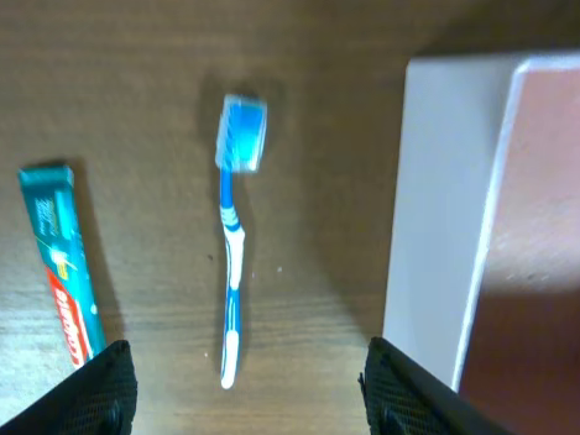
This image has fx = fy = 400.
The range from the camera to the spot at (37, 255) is 9.2 in.
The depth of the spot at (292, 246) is 9.5 in.
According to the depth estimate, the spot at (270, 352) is 10.6 in from the camera.
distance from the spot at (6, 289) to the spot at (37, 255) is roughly 1.4 in
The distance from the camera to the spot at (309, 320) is 10.3 in.
